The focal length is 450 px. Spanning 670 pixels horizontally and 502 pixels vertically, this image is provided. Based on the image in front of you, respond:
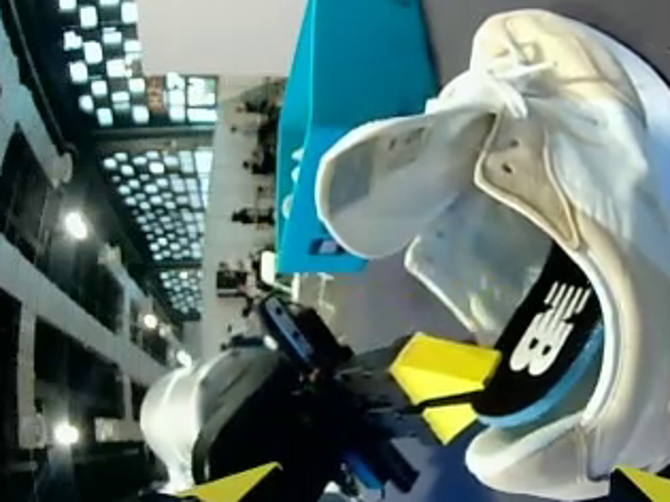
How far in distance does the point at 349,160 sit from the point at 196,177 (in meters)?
7.99

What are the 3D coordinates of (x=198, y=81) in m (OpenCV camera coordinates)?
(-2.321, -2.735, 6.723)

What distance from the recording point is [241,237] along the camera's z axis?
7.82 meters

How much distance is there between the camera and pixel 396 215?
0.19 meters

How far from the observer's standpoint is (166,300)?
781.8cm

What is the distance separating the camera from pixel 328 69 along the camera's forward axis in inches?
17.23

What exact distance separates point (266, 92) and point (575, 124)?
7634mm

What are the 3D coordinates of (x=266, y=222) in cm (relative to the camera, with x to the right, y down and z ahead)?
(-120.9, -51.4, 784.1)

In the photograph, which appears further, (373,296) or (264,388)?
(373,296)

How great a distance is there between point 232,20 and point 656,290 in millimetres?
6428

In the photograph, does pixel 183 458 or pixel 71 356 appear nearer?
pixel 183 458

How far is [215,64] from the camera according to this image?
608.1cm

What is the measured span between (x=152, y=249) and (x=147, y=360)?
1.99 m

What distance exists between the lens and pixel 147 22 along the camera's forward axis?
523.3cm

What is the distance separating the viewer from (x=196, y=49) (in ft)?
19.11

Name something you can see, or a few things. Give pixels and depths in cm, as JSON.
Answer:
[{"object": "insole", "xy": [541, 345], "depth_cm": 14.4}]

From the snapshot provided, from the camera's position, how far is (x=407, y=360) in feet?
0.57
